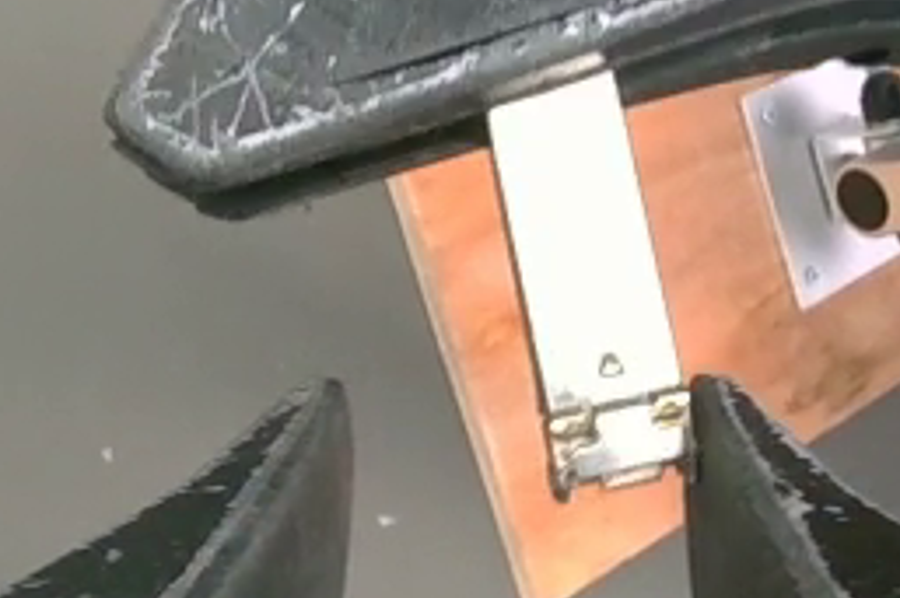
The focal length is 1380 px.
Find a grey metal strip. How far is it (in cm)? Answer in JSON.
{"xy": [590, 264], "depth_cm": 13.3}
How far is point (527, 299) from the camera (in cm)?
13.3
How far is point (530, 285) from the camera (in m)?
0.133
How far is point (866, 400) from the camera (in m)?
0.635
